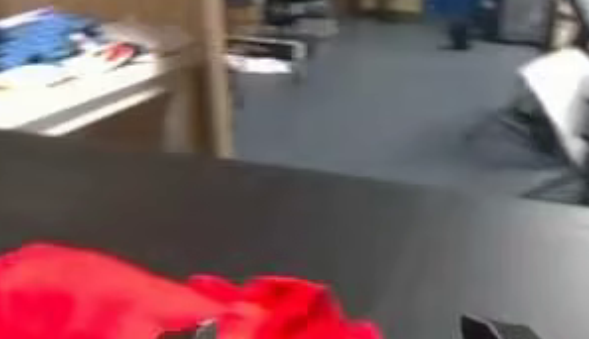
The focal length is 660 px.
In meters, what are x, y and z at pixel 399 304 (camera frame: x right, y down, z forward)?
(0.068, 0.087, 0.417)

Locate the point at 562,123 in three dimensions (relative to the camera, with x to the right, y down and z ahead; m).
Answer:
(1.215, -0.207, 2.928)

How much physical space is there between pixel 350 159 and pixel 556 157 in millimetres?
969

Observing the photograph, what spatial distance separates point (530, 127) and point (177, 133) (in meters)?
2.60

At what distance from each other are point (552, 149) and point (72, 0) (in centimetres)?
242.3

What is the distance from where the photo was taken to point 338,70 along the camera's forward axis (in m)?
4.88

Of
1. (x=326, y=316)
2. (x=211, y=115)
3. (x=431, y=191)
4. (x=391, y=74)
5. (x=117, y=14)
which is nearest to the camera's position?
(x=326, y=316)

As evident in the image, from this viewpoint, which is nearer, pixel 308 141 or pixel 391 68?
pixel 308 141

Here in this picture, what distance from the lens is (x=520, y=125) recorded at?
3.52 metres

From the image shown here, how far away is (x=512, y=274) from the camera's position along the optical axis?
446 mm

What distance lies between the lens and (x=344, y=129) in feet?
11.54

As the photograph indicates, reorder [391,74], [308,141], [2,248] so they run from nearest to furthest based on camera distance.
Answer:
[2,248], [308,141], [391,74]

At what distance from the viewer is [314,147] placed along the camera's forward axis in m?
3.27

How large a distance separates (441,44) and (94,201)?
554.7 centimetres

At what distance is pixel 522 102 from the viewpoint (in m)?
3.64

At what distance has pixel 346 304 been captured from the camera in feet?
1.38

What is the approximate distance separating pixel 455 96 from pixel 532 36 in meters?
2.19

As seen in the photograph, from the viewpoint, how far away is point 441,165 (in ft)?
9.83

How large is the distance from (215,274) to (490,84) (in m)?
4.27

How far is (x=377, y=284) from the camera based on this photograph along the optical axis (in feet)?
1.44

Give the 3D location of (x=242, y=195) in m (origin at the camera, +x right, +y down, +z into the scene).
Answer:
(-0.046, 0.023, 0.586)

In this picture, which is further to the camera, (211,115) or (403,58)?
(403,58)
